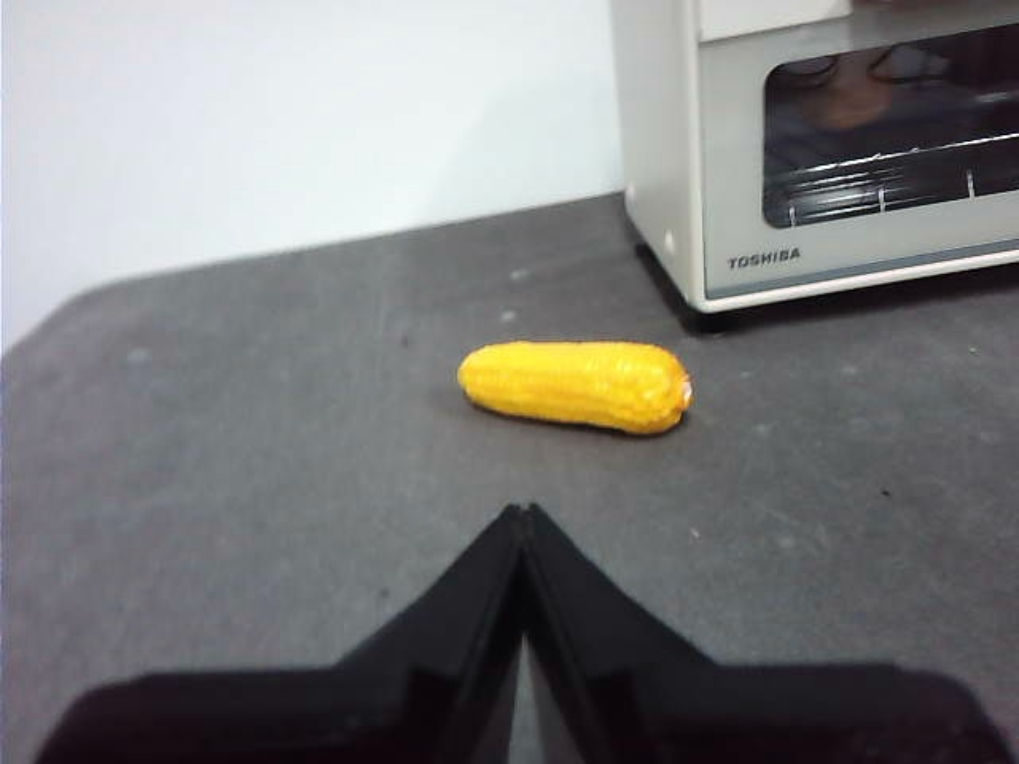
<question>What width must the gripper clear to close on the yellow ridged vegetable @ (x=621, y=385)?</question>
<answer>4 centimetres.</answer>
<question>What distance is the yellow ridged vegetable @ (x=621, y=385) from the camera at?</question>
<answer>36 centimetres.</answer>
